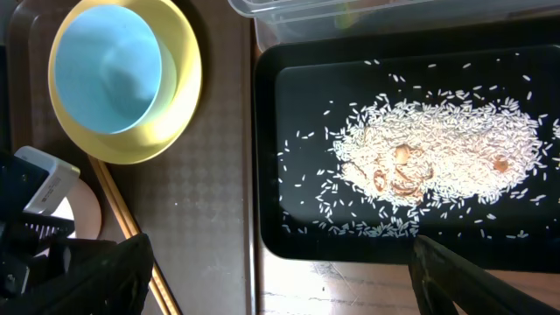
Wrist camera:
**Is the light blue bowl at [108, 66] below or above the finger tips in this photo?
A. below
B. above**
B

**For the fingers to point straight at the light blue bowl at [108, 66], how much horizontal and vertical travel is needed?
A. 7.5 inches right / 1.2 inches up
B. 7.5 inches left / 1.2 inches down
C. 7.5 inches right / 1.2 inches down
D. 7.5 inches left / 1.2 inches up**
D

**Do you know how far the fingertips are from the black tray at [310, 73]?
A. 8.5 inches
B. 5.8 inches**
A

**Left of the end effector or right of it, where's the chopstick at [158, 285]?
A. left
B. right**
A

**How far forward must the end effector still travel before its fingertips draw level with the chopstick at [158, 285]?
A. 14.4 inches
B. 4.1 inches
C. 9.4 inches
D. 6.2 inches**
D

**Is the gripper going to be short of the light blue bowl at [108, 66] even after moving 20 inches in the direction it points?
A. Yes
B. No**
B

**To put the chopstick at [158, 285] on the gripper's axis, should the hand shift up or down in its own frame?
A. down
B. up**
A

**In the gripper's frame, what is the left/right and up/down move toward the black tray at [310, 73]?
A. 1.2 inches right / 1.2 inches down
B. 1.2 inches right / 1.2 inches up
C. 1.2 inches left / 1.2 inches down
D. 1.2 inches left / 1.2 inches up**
B

